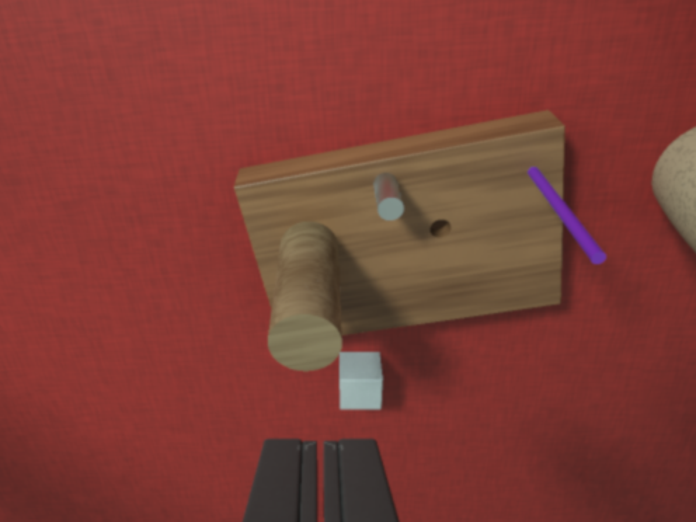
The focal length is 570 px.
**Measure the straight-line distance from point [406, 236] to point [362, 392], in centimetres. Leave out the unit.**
8.8

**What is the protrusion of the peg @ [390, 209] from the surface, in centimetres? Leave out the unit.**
2.1

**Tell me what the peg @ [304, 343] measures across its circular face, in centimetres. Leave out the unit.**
2.4

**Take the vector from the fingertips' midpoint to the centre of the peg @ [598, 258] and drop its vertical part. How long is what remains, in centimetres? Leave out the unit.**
8.0

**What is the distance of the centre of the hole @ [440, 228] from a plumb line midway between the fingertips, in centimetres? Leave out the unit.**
5.6

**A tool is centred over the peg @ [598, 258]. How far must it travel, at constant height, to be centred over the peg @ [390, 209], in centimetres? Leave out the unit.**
5.6

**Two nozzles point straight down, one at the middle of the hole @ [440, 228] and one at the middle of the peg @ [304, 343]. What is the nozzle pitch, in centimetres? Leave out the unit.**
5.4

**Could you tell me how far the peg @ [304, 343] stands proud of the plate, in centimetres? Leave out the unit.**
6.0

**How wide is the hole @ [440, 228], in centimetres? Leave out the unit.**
0.9

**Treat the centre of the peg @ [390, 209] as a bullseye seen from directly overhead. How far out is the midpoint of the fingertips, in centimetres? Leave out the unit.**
2.6

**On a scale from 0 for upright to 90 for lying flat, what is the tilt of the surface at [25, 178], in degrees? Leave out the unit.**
90

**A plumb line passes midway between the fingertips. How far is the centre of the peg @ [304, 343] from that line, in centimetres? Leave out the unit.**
4.0

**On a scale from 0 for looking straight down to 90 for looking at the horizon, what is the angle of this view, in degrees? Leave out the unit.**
33

